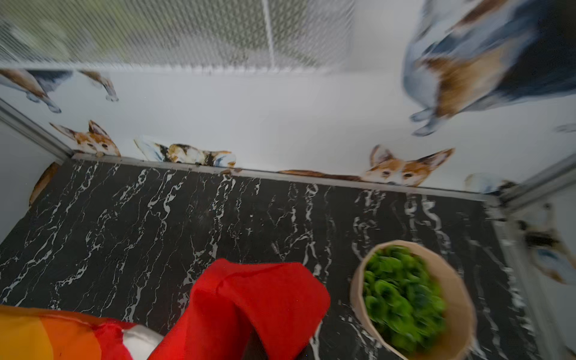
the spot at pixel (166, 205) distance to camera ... 50.3 cm
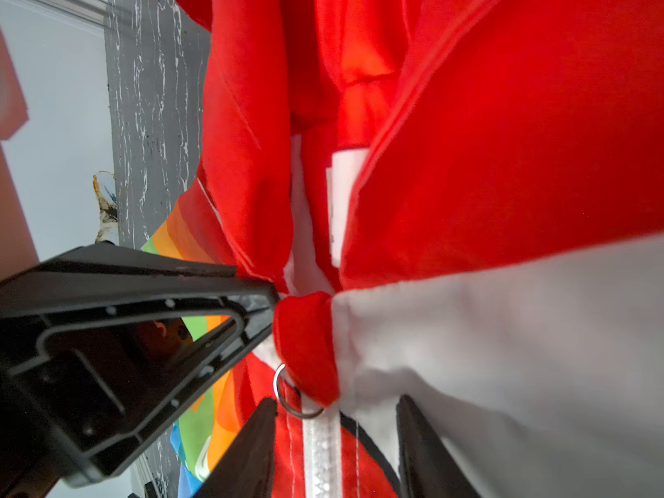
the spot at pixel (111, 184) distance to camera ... 54.7 cm
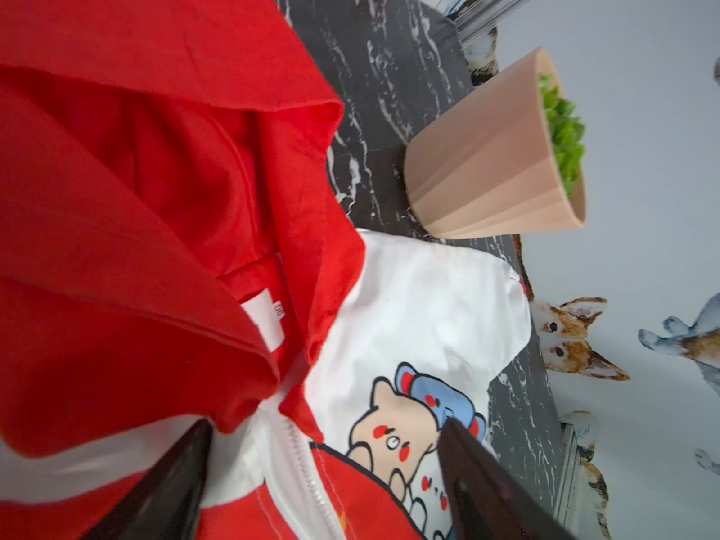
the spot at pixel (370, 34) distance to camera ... 29.2 cm
